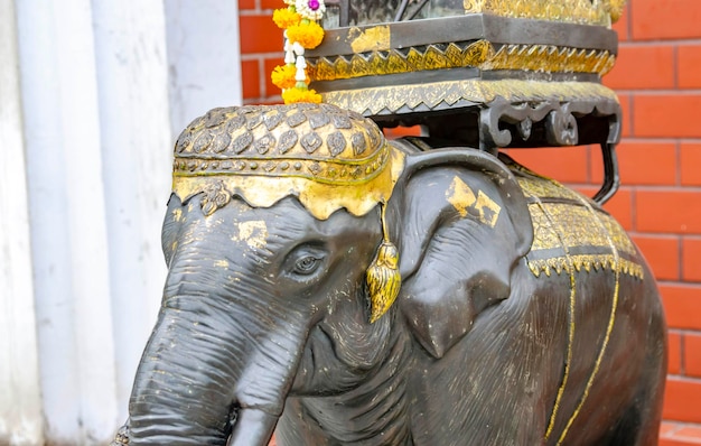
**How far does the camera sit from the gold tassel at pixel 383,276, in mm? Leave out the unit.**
2289

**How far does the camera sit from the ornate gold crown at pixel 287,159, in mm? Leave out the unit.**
2240

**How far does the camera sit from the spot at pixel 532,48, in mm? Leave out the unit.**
2610

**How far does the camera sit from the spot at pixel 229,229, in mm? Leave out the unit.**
2214

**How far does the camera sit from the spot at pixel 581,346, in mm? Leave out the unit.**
2579

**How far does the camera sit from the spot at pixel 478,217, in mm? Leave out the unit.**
2428

